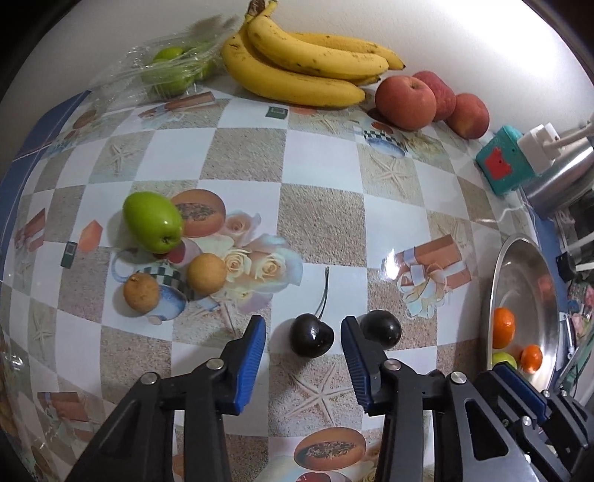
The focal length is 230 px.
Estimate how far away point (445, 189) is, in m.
0.200
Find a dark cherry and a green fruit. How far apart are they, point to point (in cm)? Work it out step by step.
Dark cherry: pixel (310, 335), depth ≈ 12.5 cm
Green fruit: pixel (153, 220), depth ≈ 11.7 cm
Offset in the image plane ≈ 11.7 cm
Depth offset = 12.5 − 11.7 = 0.8 cm
Straight-line distance = √(offset in the image plane² + depth offset²) = √(11.7² + 0.8²) = 11.7 cm
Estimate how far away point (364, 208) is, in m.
0.173
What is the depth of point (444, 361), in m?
0.151
